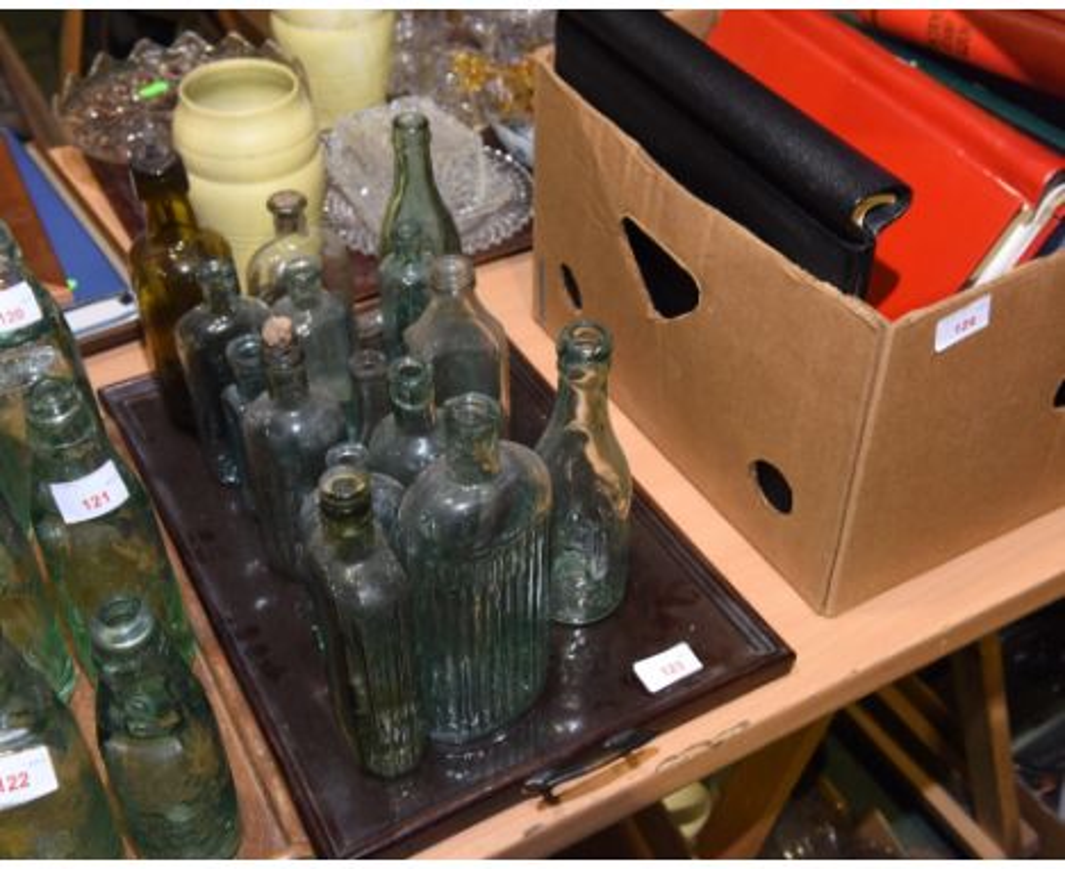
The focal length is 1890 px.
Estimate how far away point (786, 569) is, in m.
1.281
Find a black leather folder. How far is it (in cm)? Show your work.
Location: (733, 139)
Endpoints: (560, 17), (874, 244)
Apparent size = √((874 − 560)² + (244 − 17)²) = 387 px
True size ≈ 25.0 cm
Distance from the camera = focal length × true size / apparent size = 1890 × 25.0 / 387 = 122.1 cm
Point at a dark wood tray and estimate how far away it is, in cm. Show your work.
Location: (531, 742)
Endpoints: (203, 599), (777, 674)
Apparent size = √((777 − 203)² + (674 − 599)²) = 579 px
True size ≈ 37.3 cm
Distance from the camera = focal length × true size / apparent size = 1890 × 37.3 / 579 = 121.8 cm
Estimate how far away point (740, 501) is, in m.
1.300
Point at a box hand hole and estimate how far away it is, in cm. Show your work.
Location: (661, 274)
Endpoints: (624, 219), (688, 312)
Apparent size = √((688 − 624)² + (312 − 219)²) = 113 px
True size ≈ 7.9 cm
Distance from the camera = focal length × true size / apparent size = 1890 × 7.9 / 113 = 132.1 cm
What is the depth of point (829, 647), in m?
1.247
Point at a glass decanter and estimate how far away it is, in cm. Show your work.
Location: (476, 576)
Endpoints: (476, 735), (481, 394)
Apparent size = √((481 − 476)² + (735 − 394)²) = 341 px
True size ≈ 20.3 cm
Distance from the camera = focal length × true size / apparent size = 1890 × 20.3 / 341 = 112.5 cm
